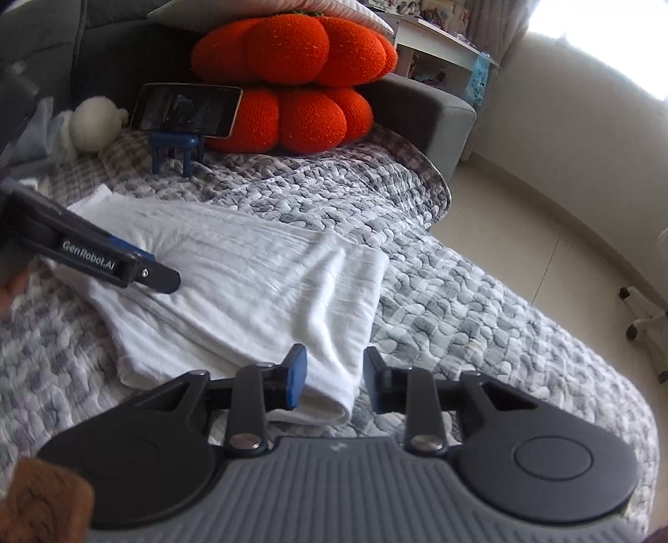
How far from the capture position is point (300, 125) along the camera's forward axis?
1.372ft

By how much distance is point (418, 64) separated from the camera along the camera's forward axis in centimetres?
141.4

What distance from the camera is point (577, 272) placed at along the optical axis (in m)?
1.183

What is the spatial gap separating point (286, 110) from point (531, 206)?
5.818 feet

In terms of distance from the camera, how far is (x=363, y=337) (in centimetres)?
22.0

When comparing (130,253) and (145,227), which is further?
(145,227)

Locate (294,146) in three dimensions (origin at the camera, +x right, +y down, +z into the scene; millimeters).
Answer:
(-63, -198, 440)

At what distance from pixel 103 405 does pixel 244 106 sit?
0.414 m

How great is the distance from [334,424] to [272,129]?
1.307 feet

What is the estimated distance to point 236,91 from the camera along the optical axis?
0.353m

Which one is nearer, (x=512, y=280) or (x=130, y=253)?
(x=130, y=253)

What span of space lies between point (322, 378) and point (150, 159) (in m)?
0.420

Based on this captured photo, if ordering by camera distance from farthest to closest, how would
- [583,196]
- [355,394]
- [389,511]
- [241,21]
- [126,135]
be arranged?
[583,196], [126,135], [241,21], [355,394], [389,511]

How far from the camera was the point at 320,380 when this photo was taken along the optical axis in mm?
189

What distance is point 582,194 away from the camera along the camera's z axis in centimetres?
139.5

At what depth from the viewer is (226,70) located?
1.234 feet

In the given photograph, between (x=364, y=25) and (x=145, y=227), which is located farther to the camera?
(x=364, y=25)

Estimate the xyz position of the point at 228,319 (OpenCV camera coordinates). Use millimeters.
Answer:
(-75, 30, 209)

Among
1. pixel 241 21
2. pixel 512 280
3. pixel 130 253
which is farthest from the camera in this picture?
pixel 512 280

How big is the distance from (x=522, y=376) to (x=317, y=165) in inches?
14.78

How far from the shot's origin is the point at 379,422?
18.0 centimetres

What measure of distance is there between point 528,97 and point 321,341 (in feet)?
6.607

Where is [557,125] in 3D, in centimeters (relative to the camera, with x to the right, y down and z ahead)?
(132.7, -90.4, 133.1)
